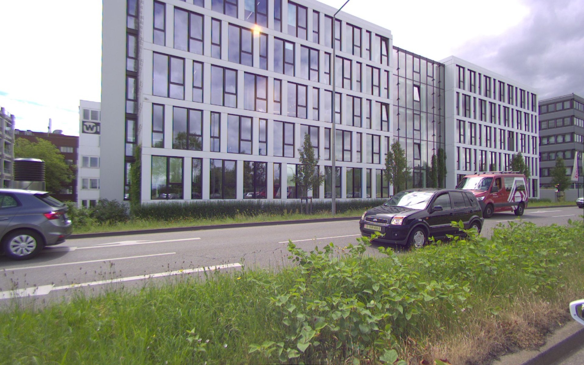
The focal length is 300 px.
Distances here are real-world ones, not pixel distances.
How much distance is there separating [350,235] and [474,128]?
41.6 metres

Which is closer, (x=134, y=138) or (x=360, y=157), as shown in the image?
(x=134, y=138)

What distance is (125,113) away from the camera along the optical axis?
82.8 feet

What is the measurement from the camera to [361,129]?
31.0 metres

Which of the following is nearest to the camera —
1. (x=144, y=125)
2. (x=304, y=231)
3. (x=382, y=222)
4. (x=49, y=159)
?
(x=382, y=222)

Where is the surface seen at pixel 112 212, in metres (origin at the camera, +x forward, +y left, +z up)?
(20.59, 12.47, -1.86)

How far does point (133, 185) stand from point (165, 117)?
16.8ft

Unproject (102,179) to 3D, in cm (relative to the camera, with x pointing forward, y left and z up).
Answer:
(2429, 1553, 39)

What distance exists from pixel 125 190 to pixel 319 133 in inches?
695

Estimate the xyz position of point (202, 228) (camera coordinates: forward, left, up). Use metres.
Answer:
(10.31, 3.15, -1.45)

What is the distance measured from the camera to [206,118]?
2278cm

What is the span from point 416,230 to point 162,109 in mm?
19365

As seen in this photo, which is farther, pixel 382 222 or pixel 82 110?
pixel 82 110

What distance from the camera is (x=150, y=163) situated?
68.3 ft

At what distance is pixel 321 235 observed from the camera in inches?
355

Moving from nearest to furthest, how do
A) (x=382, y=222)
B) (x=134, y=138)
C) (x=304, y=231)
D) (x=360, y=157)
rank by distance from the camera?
(x=382, y=222) → (x=304, y=231) → (x=134, y=138) → (x=360, y=157)

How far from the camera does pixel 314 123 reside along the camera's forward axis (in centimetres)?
2769

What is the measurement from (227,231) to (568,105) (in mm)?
80925

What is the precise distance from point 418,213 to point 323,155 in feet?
68.9

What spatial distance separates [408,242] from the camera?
8.04m

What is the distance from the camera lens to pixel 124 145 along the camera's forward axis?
2524 cm

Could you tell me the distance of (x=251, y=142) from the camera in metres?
24.7

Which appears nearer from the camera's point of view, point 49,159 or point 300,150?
point 300,150
